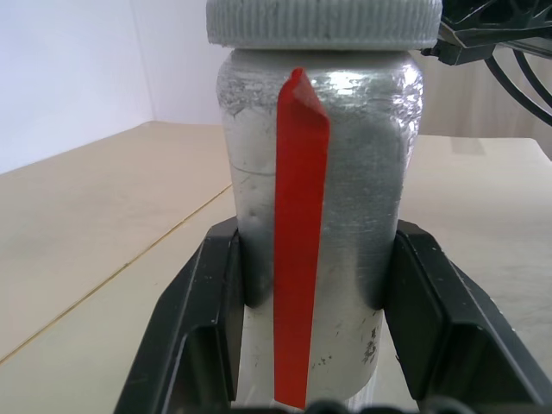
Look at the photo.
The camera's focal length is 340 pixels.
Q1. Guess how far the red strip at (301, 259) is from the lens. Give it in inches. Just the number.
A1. 2.8

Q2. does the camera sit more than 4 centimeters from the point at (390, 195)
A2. yes

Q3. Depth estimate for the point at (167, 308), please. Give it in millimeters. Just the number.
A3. 64

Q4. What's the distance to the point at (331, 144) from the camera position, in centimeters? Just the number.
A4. 6.3

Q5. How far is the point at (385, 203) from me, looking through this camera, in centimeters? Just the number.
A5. 7.0

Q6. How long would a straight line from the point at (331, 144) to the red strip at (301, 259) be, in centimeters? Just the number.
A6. 2.5

